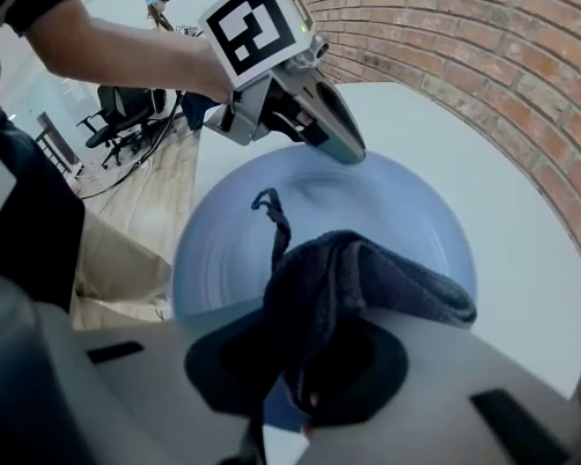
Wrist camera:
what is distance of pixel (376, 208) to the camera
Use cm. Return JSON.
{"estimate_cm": 17.7}
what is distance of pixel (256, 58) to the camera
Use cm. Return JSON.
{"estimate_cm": 8.2}
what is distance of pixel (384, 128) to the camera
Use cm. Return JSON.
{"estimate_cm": 25.7}
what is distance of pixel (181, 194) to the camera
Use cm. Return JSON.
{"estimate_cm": 122.8}
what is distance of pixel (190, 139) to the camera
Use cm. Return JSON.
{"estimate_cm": 157.1}
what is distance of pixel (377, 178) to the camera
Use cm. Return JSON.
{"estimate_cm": 17.3}
